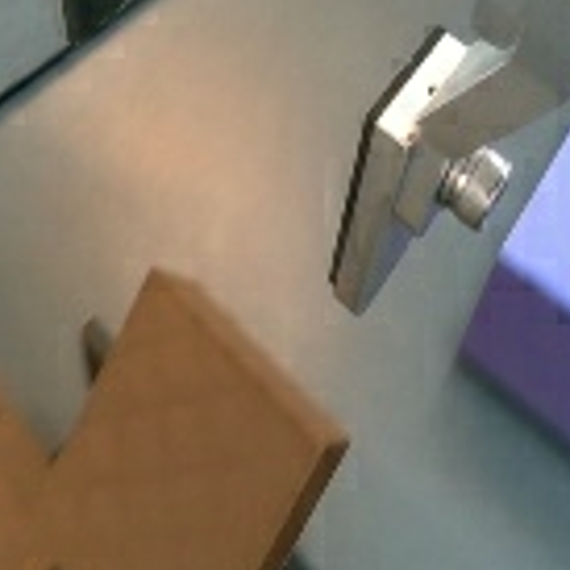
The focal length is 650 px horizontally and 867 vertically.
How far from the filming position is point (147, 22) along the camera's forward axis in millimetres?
378

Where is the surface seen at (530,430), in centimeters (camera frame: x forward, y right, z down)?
(28.4, 9.8, 4.4)

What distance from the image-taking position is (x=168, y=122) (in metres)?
0.341

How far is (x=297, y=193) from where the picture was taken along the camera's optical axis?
329 mm

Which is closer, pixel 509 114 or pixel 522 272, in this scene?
pixel 509 114

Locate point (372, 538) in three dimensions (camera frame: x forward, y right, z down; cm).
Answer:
(25.2, 3.1, 7.1)

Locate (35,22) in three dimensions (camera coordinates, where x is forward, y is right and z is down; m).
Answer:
(0.339, -0.137, -0.109)

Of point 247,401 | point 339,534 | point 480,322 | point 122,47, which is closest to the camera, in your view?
point 247,401

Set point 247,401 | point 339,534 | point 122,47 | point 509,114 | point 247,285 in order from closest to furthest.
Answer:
point 509,114 < point 247,401 < point 339,534 < point 247,285 < point 122,47

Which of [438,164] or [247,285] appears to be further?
[247,285]

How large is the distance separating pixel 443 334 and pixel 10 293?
0.193 meters

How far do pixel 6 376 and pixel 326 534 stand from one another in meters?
0.138

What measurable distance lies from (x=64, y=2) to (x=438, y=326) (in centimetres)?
20.7

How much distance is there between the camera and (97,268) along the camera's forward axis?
0.954 ft

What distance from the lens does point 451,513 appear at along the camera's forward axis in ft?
0.856

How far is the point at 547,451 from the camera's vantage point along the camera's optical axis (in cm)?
28.0

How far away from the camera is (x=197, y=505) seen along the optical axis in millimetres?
167

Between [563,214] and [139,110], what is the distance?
0.674 ft

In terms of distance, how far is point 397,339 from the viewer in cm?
29.6

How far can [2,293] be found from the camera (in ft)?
0.908

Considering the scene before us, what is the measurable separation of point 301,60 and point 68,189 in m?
0.148

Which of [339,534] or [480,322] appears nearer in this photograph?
[339,534]

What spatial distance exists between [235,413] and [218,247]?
0.479ft
